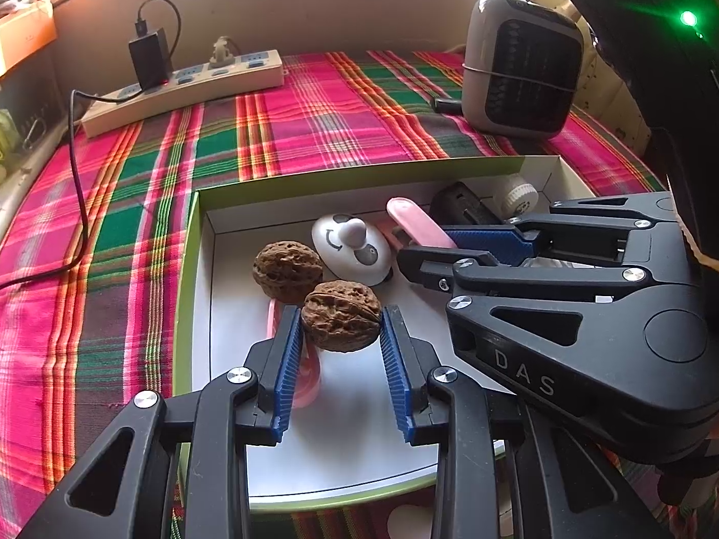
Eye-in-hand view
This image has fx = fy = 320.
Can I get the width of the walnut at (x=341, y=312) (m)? The width across the walnut at (x=341, y=312) works out to 0.029 metres.
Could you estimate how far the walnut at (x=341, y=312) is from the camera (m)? The distance from the camera to the walnut at (x=341, y=312) is 0.108 metres.
